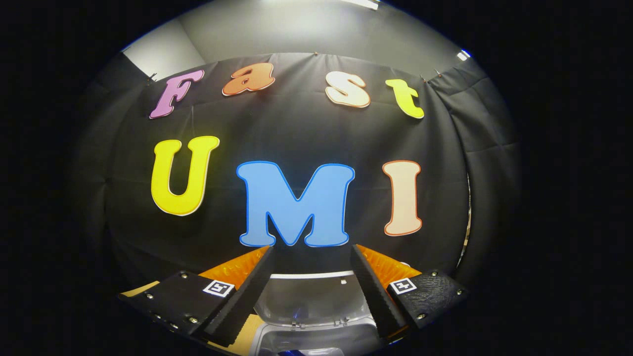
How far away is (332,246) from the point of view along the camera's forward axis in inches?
17.55

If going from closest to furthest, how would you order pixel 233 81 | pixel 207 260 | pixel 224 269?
pixel 224 269 → pixel 207 260 → pixel 233 81

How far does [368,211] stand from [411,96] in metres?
0.675

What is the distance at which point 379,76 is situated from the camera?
22.01 inches

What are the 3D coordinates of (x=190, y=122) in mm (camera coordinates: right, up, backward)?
(-441, 239, -388)

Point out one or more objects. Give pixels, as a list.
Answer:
- can (289,353)
- raised lid (308,298)

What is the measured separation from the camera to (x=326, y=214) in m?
0.454

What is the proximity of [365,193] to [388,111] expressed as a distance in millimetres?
397

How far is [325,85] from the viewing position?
0.515 metres

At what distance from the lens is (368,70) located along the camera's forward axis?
21.93 inches

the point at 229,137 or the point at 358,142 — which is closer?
the point at 229,137

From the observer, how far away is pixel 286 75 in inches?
19.61

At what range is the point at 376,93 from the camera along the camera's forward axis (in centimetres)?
53.9

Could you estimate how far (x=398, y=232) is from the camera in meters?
0.476

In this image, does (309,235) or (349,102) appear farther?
(349,102)

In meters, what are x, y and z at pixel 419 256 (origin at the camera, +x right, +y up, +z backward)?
(0.424, -0.340, -0.464)

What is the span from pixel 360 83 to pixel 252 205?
2.226 feet

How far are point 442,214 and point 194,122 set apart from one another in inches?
41.21
